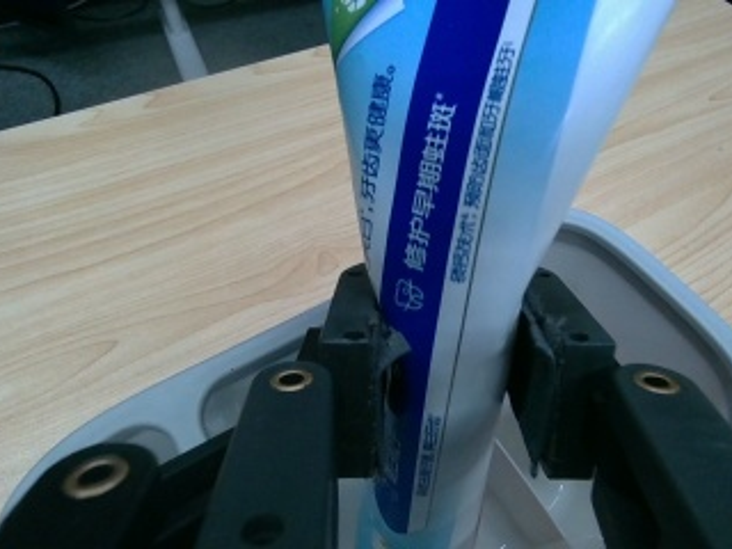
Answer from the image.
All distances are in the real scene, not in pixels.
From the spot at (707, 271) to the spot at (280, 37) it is 148.4 cm.
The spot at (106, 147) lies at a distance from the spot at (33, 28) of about 156.8 cm.
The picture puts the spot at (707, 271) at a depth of 25.4 cm.
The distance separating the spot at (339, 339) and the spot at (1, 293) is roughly 24.4 cm.
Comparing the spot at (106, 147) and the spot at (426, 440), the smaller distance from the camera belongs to the spot at (426, 440).
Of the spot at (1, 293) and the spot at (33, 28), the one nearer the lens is the spot at (1, 293).
